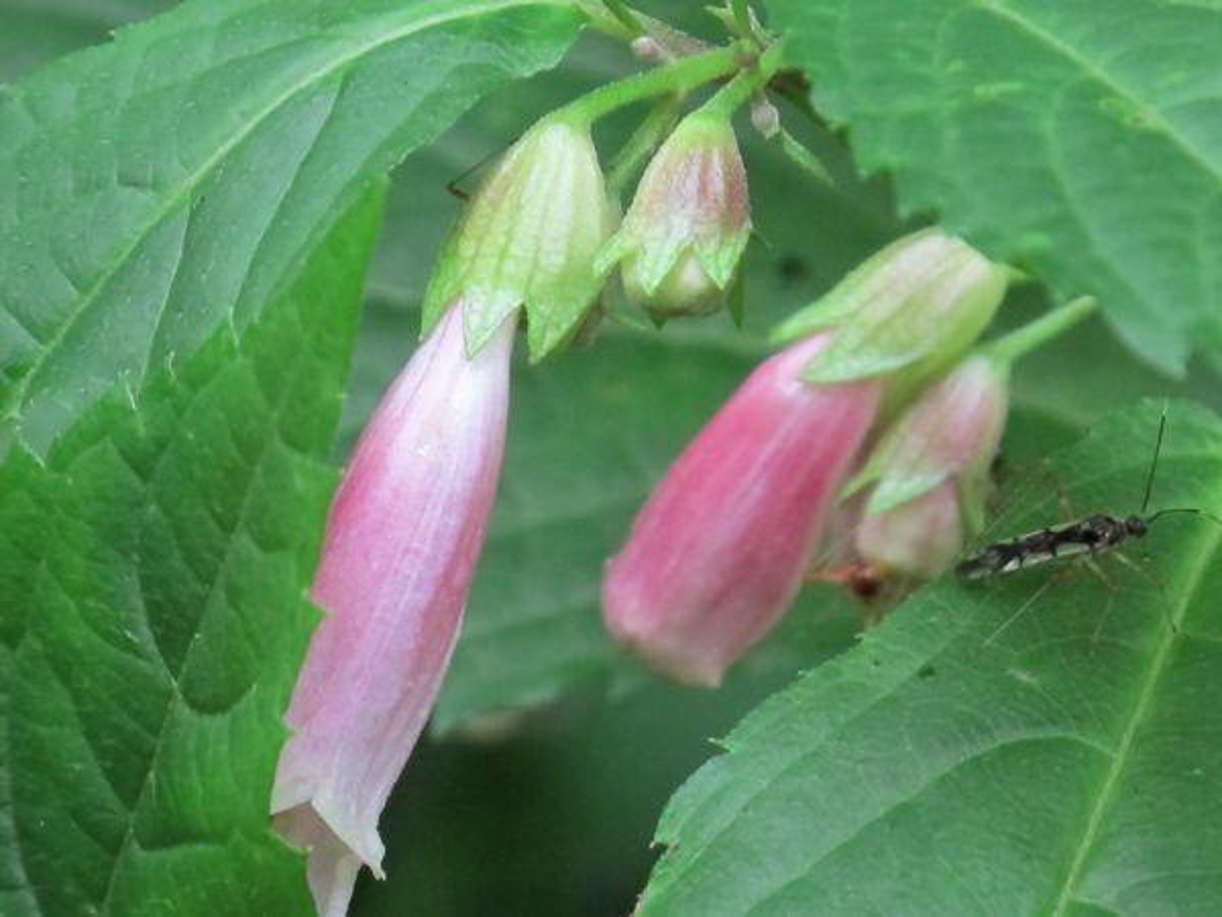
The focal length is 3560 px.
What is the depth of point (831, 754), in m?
0.164
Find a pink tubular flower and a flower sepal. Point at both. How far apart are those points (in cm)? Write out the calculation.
Pink tubular flower: at (738, 518), depth ≈ 17.3 cm
Flower sepal: at (530, 241), depth ≈ 16.7 cm
Difference across the image ≈ 1.6 cm
Depth difference = 17.3 - 16.7 = 0.6 cm
Distance = √(difference across the image² + depth difference²) = √(1.6² + 0.6²) = 1.7 cm
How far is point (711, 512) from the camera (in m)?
0.174
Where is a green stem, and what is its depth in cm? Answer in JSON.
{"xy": [650, 84], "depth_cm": 17.1}
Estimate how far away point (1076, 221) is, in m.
0.145
